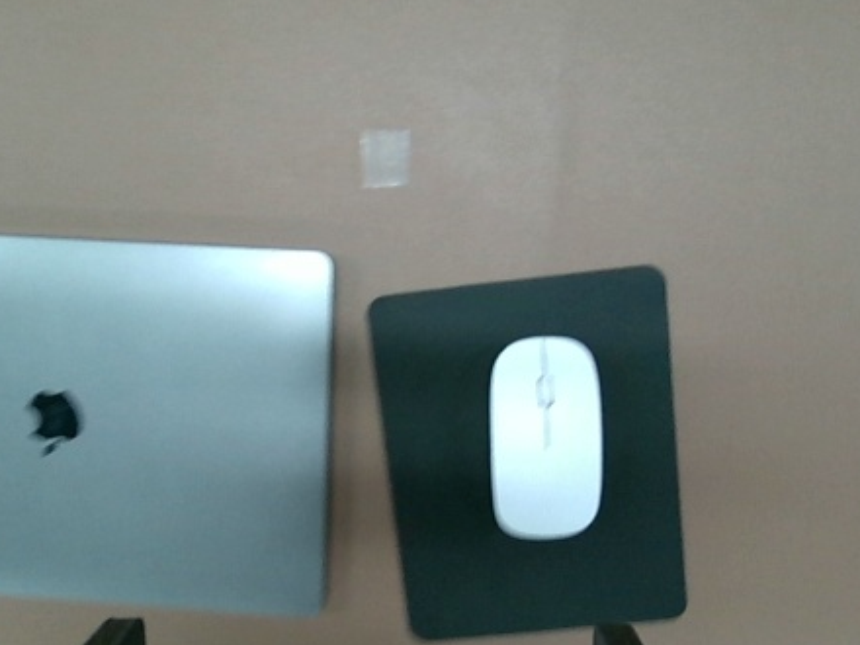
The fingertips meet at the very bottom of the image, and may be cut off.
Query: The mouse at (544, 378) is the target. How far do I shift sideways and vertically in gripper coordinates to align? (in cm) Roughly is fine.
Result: Shift 8cm to the right and 3cm up.
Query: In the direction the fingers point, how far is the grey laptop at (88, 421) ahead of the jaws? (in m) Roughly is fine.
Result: Estimated 0.26m.
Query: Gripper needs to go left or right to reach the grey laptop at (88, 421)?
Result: Left for the grey laptop at (88, 421).
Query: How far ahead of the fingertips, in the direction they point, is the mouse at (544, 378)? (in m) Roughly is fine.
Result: 0.25m forward.
